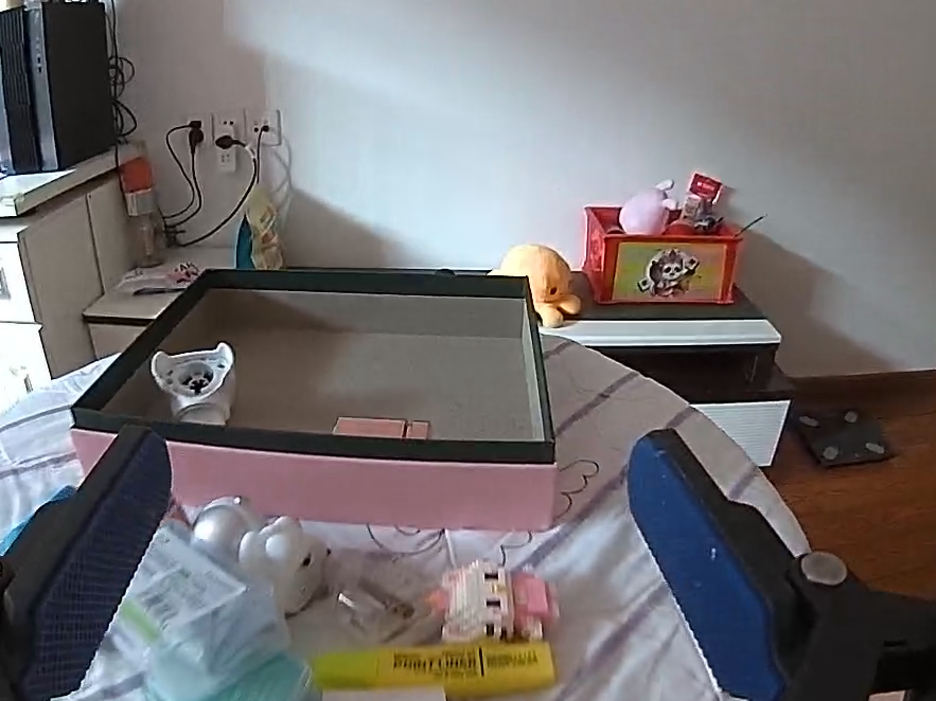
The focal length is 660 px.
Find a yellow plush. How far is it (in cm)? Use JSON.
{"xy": [551, 277], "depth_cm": 127.4}
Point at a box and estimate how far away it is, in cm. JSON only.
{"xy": [445, 349], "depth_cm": 52.8}
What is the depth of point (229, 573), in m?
0.235
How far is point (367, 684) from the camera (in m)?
0.229
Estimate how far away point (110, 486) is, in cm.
8.9
